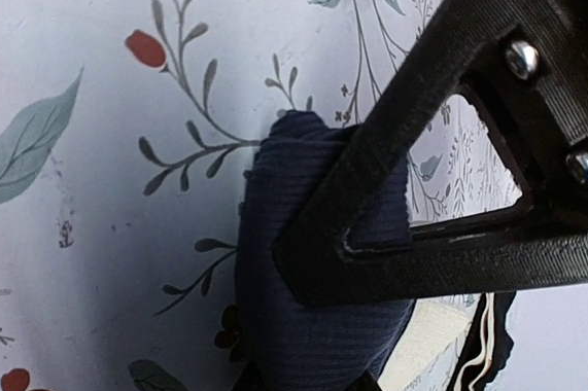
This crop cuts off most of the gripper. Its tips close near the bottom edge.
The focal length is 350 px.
Q1. Tell the distance of the fingers tips to the cloth at pixel <309, 352>.
[A] 17 mm [B] 49 mm [C] 29 mm
A1. [C]

